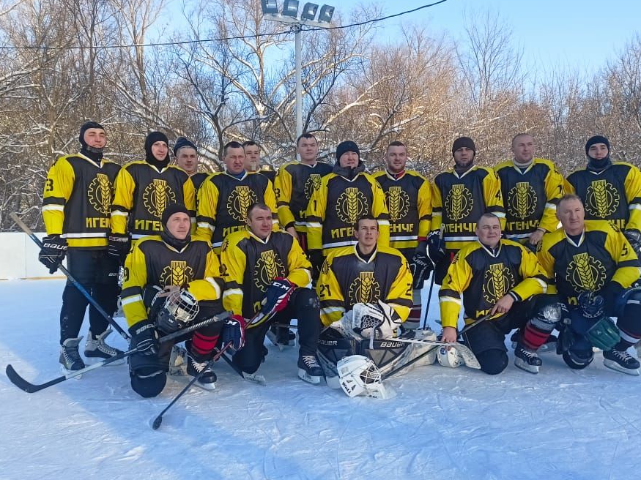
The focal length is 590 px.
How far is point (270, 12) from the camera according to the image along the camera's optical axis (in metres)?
12.4

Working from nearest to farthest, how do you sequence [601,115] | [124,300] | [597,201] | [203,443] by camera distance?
[203,443] < [124,300] < [597,201] < [601,115]

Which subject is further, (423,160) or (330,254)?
(423,160)

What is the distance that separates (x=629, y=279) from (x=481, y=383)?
3.28 ft

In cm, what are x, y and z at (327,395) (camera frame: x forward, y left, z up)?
(289, -4, -76)

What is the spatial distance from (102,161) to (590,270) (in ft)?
9.68

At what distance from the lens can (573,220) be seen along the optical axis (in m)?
3.22

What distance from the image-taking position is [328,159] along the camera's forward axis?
1535cm

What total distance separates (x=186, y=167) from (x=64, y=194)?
86 cm

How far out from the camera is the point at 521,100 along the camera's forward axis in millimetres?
21999

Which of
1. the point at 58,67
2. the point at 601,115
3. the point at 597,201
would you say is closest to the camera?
the point at 597,201

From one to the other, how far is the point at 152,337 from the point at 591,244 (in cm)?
240

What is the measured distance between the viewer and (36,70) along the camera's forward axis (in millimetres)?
14173

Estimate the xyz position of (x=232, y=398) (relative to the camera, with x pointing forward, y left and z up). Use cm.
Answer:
(286, 43, -77)

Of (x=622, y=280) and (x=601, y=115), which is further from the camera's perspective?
(x=601, y=115)

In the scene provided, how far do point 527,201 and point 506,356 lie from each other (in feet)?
3.82

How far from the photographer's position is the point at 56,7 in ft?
49.0

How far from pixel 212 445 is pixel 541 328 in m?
1.91

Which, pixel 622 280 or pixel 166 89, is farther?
pixel 166 89

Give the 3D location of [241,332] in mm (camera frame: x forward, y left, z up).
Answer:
(3008, 404, -474)

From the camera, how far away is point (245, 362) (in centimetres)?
318

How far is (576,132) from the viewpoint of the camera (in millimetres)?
21408

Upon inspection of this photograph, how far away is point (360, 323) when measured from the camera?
302 centimetres
